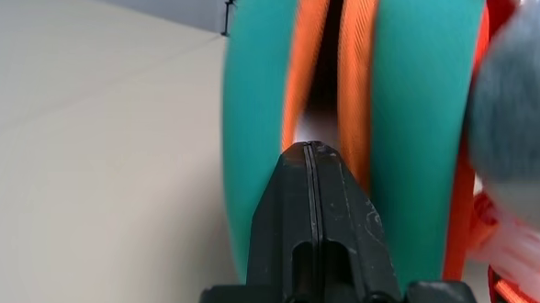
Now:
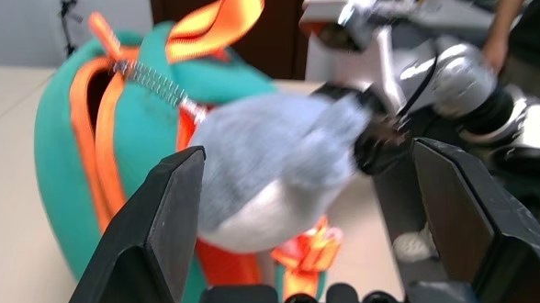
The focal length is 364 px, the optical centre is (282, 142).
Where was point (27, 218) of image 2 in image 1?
[159, 152]
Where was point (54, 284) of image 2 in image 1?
[166, 226]
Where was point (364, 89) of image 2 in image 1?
out of view
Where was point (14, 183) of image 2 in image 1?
[157, 118]
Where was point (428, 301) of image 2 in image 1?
on the gripper
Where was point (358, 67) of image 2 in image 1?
out of view
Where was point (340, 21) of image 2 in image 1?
out of view
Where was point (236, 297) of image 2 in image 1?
on the gripper
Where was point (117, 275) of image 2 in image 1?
on the gripper
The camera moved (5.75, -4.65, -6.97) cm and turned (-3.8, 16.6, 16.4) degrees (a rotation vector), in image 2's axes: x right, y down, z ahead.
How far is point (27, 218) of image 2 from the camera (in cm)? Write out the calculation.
Match in image 1: (159, 152)
Lens distortion: small
Corrected for the turn = (159, 152) rotated by (3.8, -16.6, -16.4) degrees = (33, 184)
Parallax in y = 184 - 218 = -34 px
Pixels from centre = 184 - 142 = 42 px
Depth = (focal length · move down - pixels from centre · move ahead) / parallax = (364 · (-4.65) - 42 · (-6.97)) / (-34) = (-1692.6 - (-292.74)) / (-34) = -1399.86 / (-34) = 41.2 cm
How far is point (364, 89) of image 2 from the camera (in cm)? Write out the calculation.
Match in image 1: out of view, so can't triangulate
Estimated depth ≈ 29.7 cm
